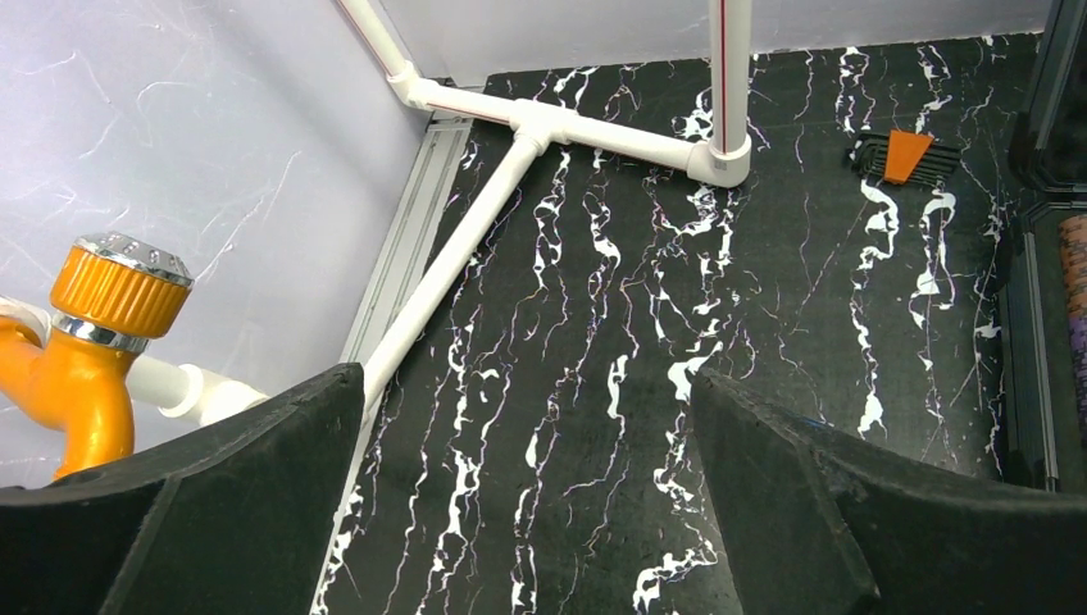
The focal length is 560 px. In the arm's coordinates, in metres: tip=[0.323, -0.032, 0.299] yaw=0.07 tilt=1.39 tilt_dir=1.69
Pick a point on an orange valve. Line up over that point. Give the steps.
Orange valve: at (122, 287)
Where the gripper would land: (636, 524)
Gap right in the image ≈ -0.136 m
Gap up in the image ≈ 0.039 m
Image right, in the arm's axes = (cos(yaw), sin(yaw)) = (cos(0.07), sin(0.07)) = (0.998, 0.070)
Image up, in the arm's axes = (-sin(yaw), cos(yaw)) = (-0.070, 0.998)
Move = gap right × image right + gap up × image up = -0.136 × (0.998, 0.070) + 0.039 × (-0.070, 0.998) = (-0.138, 0.029) m
New position = tip + move = (0.323, -0.032) + (-0.138, 0.029) = (0.185, -0.003) m
Length of the move = √((-0.138)² + 0.029²) = 0.141 m
Lined up before moving (within 0.02 m)? 0.141 ≥ 0.02, so no
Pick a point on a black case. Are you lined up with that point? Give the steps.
Black case: at (1047, 154)
Where the gripper would land: (636, 524)
Gap right in the image ≈ 0.291 m
Gap up in the image ≈ 0.204 m
Image right, in the arm's axes = (cos(yaw), sin(yaw)) = (cos(0.07), sin(0.07)) = (0.998, 0.070)
Image up, in the arm's axes = (-sin(yaw), cos(yaw)) = (-0.070, 0.998)
Move = gap right × image right + gap up × image up = 0.291 × (0.998, 0.070) + 0.204 × (-0.070, 0.998) = (0.276, 0.224) m
New position = tip + move = (0.323, -0.032) + (0.276, 0.224) = (0.599, 0.192) m
Length of the move = √(0.276² + 0.224²) = 0.355 m
Lined up (within 0.02 m)? 0.355 ≥ 0.02, so no
